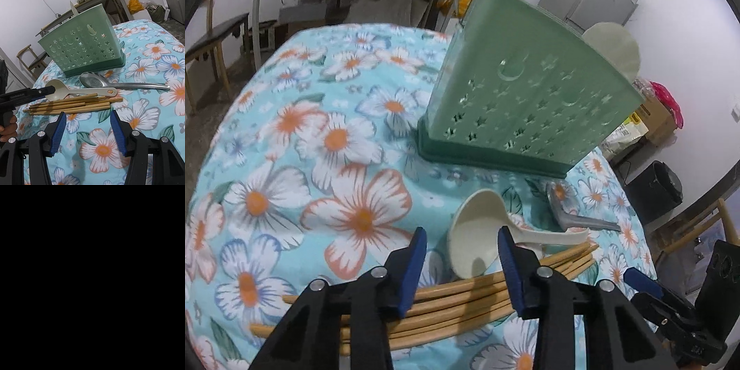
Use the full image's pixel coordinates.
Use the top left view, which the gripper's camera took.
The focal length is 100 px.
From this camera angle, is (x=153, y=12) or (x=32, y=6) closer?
(x=153, y=12)

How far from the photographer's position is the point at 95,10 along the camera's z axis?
5.50 inches

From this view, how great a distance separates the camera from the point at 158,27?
0.25 meters

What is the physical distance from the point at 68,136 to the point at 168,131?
0.489 ft

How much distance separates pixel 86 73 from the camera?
21.8 cm

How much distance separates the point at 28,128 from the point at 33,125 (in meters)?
0.02

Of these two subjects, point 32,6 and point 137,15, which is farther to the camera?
point 32,6

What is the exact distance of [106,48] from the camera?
204 mm

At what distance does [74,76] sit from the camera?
11.02 inches

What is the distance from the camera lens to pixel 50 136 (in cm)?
7.7

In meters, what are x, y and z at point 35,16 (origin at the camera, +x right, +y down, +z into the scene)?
(-1.175, -1.587, 1.504)

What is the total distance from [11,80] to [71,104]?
72.70 inches

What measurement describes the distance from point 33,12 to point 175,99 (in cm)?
253.0

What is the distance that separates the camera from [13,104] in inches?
5.28

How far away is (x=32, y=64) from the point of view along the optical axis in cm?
133.1

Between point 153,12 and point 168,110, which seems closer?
point 168,110

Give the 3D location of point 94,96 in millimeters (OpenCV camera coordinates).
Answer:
(4, 7, 181)
